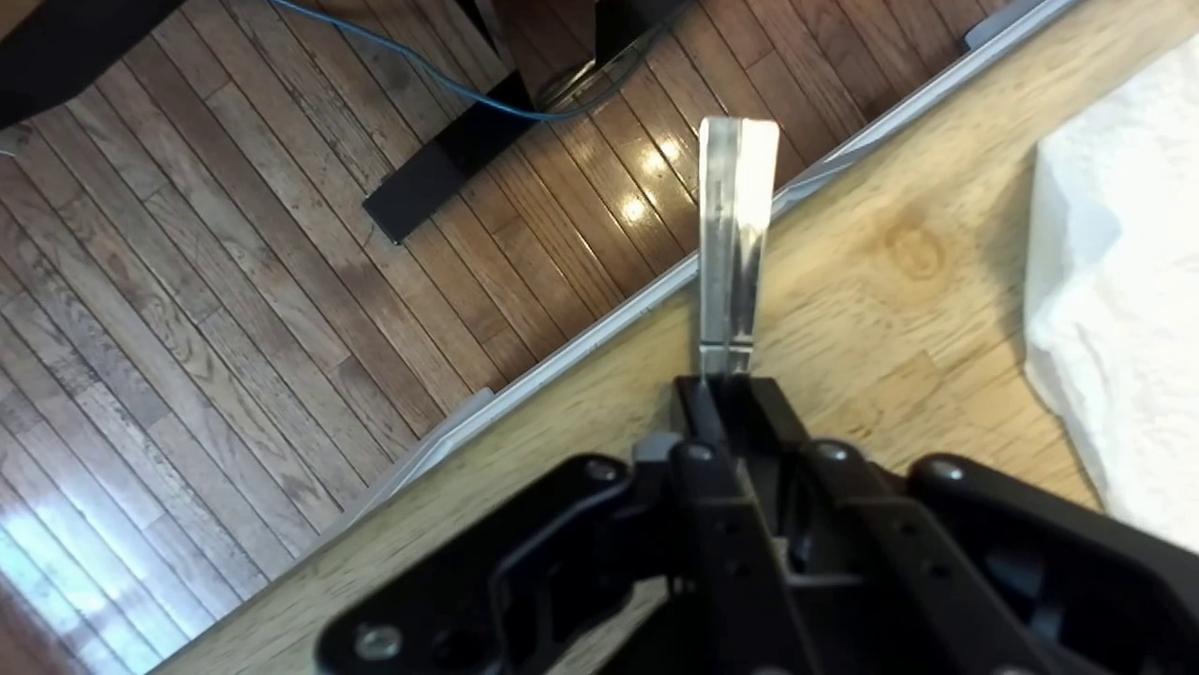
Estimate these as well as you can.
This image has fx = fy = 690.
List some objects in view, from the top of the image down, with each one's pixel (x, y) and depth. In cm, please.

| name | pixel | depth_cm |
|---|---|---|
| black metal stand | [61, 47] | 25.6 |
| black metal stand | [411, 194] | 93.2 |
| white paper towel | [1112, 308] | 17.1 |

